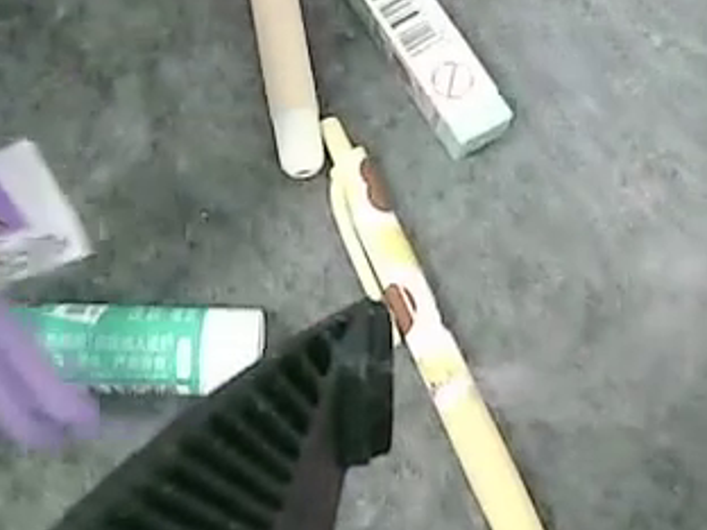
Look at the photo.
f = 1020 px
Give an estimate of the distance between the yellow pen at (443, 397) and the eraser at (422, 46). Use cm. About 8.9 cm, straight-line.
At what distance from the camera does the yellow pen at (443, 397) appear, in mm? 241 mm, roughly.
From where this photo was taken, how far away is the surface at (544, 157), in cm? It's about 26.9 cm away.
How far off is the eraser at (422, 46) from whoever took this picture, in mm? It's 260 mm away.
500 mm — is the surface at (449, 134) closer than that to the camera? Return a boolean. True
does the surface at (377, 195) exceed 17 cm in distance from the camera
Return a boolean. True
